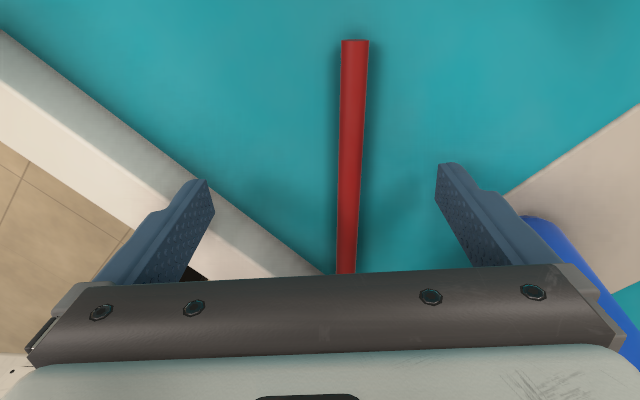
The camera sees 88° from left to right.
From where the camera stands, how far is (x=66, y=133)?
0.487ft

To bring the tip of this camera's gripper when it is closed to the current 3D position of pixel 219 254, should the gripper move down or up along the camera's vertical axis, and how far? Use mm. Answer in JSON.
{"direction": "down", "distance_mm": 34}

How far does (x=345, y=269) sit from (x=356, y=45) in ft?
0.40

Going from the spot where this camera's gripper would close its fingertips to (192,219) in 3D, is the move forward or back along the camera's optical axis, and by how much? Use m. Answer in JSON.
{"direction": "back", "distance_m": 0.021}

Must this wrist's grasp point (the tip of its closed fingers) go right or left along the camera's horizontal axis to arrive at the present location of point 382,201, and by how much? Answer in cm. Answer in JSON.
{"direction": "right", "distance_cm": 3.4}

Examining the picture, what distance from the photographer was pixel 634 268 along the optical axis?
0.19 meters

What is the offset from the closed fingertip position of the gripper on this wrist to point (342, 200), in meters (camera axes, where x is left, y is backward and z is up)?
(-0.011, -0.012, -0.006)

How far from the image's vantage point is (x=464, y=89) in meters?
0.15

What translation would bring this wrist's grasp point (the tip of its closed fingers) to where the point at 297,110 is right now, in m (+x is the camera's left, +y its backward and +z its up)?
(0.012, -0.001, 0.039)

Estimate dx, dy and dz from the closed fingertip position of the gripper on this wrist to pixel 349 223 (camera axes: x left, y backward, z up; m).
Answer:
(-0.015, -0.018, -0.018)

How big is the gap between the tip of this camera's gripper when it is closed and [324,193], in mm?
23

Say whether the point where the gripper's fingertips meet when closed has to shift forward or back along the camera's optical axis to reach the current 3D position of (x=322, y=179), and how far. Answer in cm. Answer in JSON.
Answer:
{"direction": "forward", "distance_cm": 1.9}

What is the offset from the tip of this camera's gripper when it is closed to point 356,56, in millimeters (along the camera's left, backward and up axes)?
(-14, 24, 55)

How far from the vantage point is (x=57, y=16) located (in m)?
0.15

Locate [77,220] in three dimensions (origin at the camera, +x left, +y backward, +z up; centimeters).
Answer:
(106.4, -145.6, -9.0)

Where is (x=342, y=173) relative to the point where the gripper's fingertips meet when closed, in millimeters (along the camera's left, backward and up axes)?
(-11, -5, 8)

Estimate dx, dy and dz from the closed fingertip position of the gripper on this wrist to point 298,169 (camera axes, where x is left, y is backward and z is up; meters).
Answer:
(0.013, -0.017, 0.011)

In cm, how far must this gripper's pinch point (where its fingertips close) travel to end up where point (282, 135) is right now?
3.5
